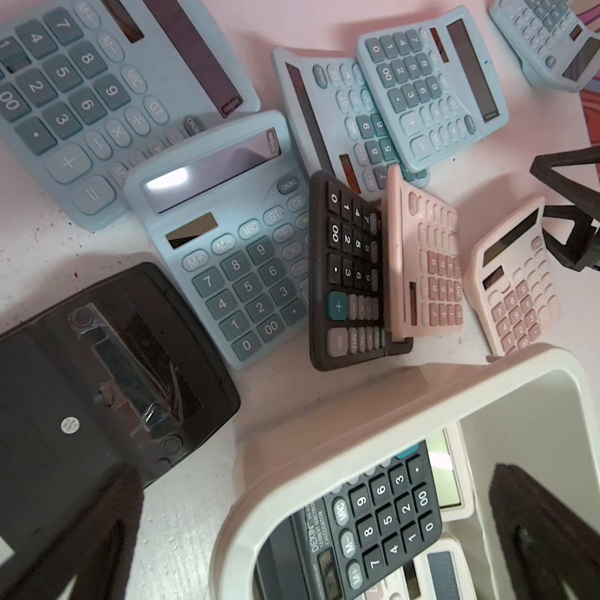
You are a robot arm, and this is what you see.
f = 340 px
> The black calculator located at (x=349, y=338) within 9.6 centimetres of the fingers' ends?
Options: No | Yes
No
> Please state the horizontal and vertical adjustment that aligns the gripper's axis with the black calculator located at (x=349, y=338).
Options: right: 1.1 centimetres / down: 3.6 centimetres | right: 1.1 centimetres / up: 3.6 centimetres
right: 1.1 centimetres / down: 3.6 centimetres
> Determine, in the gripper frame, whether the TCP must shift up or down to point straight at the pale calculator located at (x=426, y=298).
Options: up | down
down
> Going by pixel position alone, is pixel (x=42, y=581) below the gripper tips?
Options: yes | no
yes
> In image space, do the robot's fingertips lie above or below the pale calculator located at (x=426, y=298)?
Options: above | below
below
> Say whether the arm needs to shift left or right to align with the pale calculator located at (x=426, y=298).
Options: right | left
right
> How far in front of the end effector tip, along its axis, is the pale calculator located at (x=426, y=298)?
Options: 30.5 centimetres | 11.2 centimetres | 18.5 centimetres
18.5 centimetres
